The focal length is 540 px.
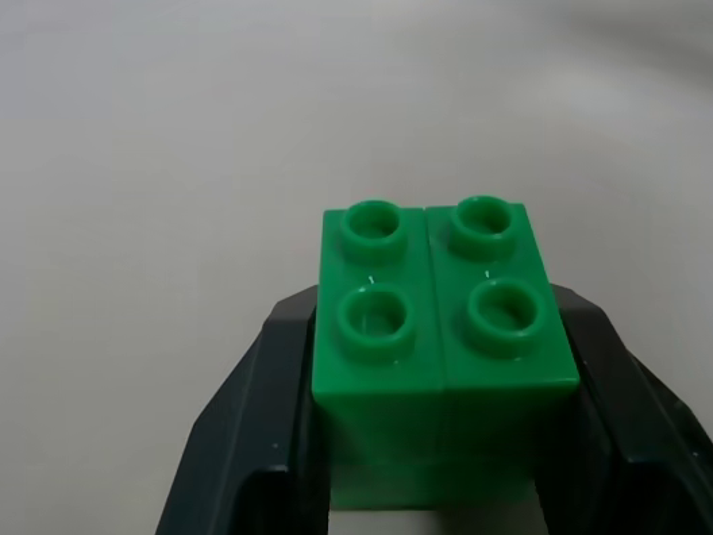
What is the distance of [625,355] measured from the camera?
0.219 ft

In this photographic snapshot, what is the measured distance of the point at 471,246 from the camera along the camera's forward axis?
7.2 cm

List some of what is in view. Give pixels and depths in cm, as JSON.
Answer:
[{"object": "green cube", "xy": [449, 337], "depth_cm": 6.6}]

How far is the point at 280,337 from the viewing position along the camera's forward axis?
73mm

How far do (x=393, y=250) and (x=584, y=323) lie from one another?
28 mm

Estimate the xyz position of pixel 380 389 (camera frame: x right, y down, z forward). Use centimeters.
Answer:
(0.3, 1.4, 6.2)

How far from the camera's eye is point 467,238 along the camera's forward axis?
7.1 centimetres

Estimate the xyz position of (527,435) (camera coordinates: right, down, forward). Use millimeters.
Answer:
(23, 22, 70)

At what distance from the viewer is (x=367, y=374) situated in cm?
6.3

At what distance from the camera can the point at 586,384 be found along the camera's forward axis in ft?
0.210

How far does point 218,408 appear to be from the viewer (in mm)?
65

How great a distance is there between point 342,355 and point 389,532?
0.031 meters

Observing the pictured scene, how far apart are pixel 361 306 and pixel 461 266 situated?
0.051 ft

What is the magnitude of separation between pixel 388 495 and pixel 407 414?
0.069 feet

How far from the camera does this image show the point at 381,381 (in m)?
0.063
